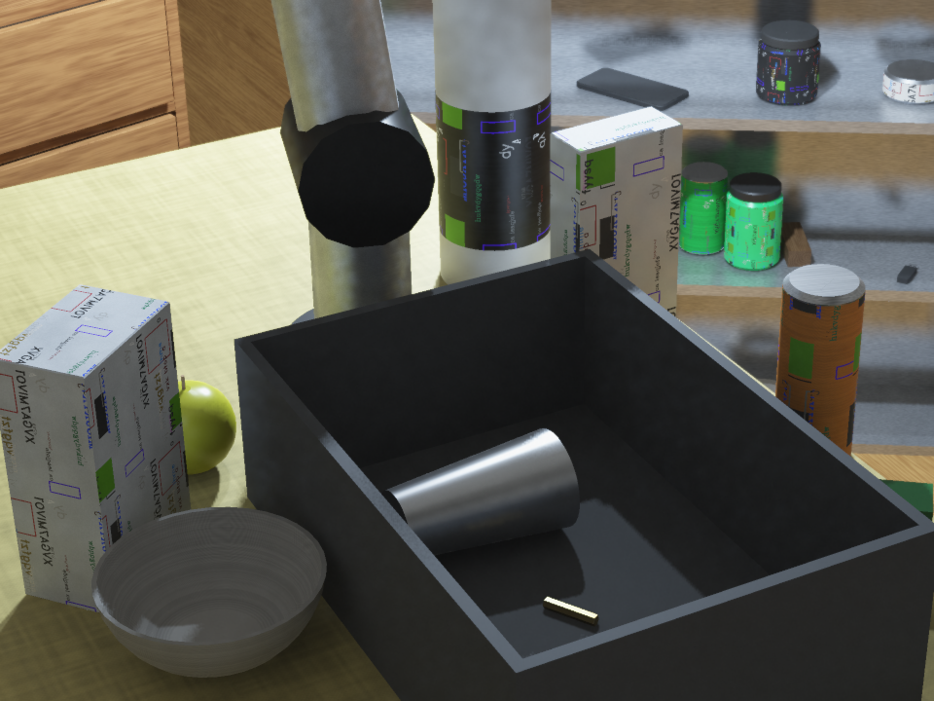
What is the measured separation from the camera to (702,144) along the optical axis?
2981 mm

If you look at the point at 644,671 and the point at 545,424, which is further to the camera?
the point at 545,424

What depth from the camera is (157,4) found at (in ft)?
7.97

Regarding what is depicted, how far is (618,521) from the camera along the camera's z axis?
4.361 feet

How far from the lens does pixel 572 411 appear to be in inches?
57.01

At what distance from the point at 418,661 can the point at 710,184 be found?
1864 mm

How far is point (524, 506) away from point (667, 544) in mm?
100

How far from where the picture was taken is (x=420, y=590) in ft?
3.63

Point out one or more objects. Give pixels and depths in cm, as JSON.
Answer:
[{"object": "bowl", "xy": [210, 589], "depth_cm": 126.3}]

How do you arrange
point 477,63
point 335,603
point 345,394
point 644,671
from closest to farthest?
point 644,671 → point 335,603 → point 345,394 → point 477,63

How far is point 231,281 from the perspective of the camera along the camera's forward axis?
163.4 centimetres

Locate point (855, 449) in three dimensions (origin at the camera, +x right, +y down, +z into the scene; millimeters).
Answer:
(567, 144, 3009)

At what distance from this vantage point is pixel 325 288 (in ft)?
4.72

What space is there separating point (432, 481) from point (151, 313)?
0.655 ft

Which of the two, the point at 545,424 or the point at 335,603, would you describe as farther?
the point at 545,424

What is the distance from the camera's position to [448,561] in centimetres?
129.5

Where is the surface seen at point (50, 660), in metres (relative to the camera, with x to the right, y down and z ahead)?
(-0.247, 0.183, 1.220)

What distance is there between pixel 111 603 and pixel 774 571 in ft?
1.32
